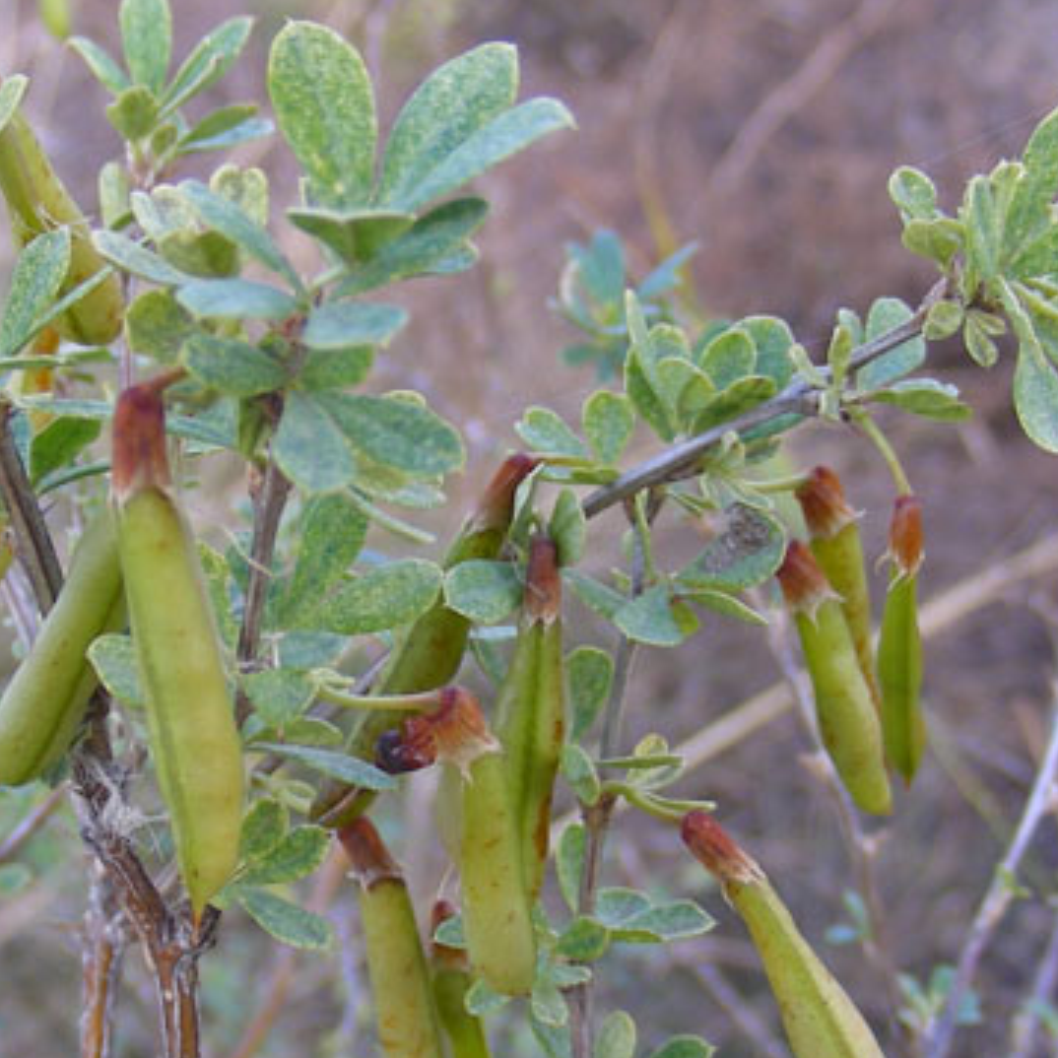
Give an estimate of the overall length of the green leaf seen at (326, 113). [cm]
1.3 centimeters.
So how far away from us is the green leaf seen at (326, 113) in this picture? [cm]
16.5 centimeters.
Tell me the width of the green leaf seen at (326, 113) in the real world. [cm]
0.7 centimeters.
